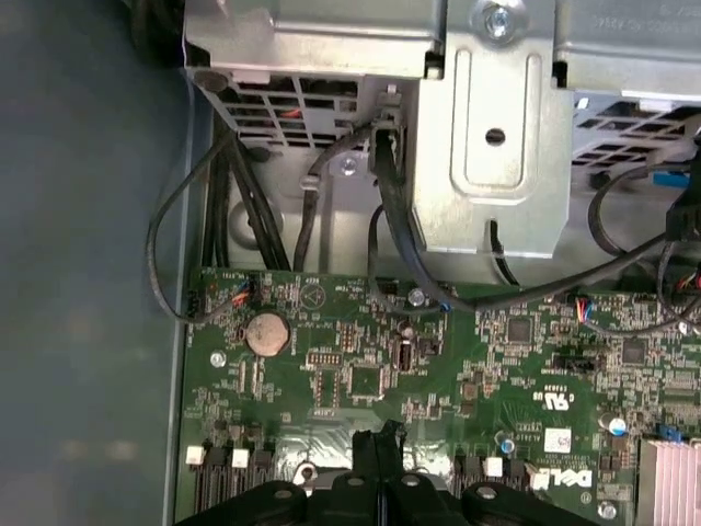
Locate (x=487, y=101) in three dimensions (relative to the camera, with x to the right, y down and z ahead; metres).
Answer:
(0.042, -0.051, 0.132)

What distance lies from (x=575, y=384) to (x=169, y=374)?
196mm

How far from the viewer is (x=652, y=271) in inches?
8.35

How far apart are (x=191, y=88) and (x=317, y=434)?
0.17m

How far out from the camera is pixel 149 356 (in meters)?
0.18

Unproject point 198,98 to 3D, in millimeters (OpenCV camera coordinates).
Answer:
(-72, -81, 206)

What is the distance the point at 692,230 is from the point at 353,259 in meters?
0.14

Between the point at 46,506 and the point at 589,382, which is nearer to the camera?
the point at 46,506

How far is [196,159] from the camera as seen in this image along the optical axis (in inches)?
8.11

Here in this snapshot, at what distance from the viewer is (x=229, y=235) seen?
0.752 ft

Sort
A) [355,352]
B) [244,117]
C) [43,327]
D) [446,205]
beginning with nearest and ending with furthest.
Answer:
1. [43,327]
2. [446,205]
3. [244,117]
4. [355,352]

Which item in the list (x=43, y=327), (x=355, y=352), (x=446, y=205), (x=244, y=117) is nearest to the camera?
(x=43, y=327)

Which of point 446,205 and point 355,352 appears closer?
point 446,205

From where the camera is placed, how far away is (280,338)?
20.6 cm

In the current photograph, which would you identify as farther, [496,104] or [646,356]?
[646,356]

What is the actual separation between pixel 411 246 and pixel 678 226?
0.359ft

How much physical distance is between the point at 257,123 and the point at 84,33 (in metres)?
0.07

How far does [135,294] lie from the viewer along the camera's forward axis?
0.16 meters

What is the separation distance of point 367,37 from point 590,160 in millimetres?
136

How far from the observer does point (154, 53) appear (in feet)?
0.51

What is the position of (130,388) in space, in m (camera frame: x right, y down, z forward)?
(-0.083, 0.045, 0.163)

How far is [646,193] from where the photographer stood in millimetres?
230

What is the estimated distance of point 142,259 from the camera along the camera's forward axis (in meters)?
0.17
